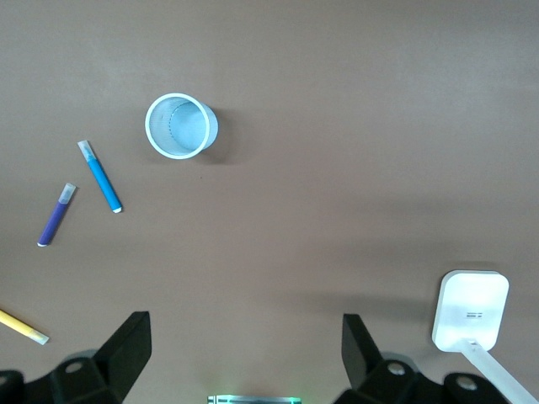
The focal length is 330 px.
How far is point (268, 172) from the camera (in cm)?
56.4
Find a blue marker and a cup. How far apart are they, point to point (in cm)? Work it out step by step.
Blue marker: pixel (94, 164), depth ≈ 55.4 cm
Cup: pixel (182, 126), depth ≈ 54.3 cm
Difference in the image plane ≈ 16.5 cm
Depth difference = 55.4 - 54.3 = 1.1 cm
Straight-line distance = √(difference in the image plane² + depth difference²) = √(16.5² + 1.1²) = 16.5 cm
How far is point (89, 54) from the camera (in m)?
0.521
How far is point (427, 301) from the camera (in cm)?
62.1
